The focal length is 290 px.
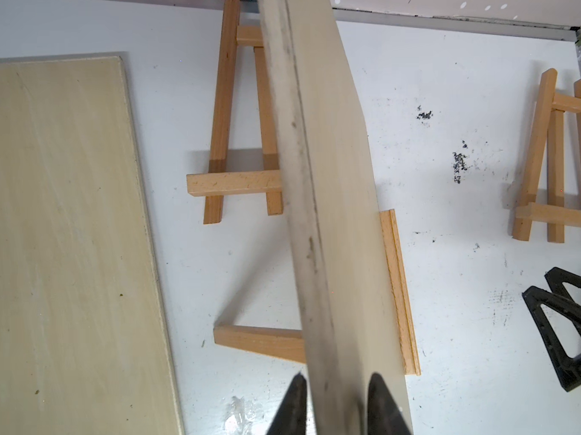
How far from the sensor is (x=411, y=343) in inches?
12.94

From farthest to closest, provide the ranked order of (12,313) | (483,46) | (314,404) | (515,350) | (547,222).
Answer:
(483,46) → (547,222) → (515,350) → (12,313) → (314,404)

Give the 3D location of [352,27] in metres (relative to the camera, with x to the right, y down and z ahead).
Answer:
(0.098, -0.274, 0.439)

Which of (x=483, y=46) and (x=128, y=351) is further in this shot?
(x=483, y=46)

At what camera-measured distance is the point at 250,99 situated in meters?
0.413

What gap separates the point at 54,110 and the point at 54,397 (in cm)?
29.2

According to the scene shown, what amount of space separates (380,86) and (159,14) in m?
0.314

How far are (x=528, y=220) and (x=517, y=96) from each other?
20.8cm

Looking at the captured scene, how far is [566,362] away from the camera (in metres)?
0.207

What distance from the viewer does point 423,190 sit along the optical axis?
0.413 metres

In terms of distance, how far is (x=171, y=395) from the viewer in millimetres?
345

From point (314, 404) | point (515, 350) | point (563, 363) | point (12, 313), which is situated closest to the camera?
point (314, 404)

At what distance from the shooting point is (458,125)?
43.1 centimetres

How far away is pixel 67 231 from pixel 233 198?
0.576ft

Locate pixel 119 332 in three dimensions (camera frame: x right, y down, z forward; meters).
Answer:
(-0.184, 0.119, 0.347)

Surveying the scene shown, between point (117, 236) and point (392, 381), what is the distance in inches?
12.84

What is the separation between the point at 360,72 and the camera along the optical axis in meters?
0.429

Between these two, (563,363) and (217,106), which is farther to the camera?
(217,106)

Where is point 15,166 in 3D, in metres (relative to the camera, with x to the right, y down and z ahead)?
(-0.290, -0.051, 0.362)

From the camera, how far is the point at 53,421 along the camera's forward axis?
1.105 feet

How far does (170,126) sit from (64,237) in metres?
0.166

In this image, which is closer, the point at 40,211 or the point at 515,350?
the point at 40,211

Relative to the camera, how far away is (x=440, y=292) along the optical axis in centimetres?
39.4
